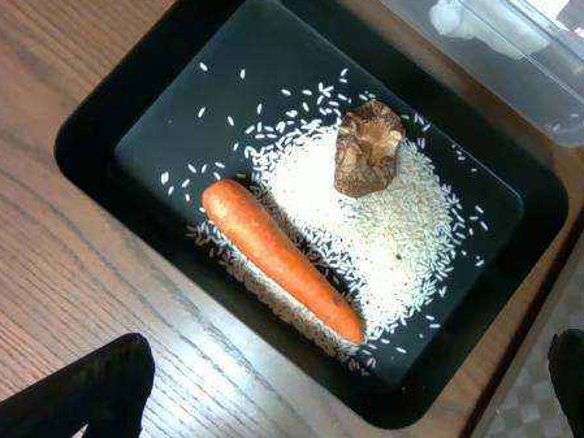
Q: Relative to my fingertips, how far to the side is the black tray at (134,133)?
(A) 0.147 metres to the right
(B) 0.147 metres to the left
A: B
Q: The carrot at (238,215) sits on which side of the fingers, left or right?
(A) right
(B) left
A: B
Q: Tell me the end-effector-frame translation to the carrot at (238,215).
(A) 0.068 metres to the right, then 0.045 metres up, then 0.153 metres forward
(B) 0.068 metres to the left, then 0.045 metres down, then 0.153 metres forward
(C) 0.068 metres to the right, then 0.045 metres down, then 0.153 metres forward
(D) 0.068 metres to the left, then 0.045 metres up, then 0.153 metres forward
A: B
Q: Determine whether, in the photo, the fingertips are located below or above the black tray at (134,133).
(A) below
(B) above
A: A
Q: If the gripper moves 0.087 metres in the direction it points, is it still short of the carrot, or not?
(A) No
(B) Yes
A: B
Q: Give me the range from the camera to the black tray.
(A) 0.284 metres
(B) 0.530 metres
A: A
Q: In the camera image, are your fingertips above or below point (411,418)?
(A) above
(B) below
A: A
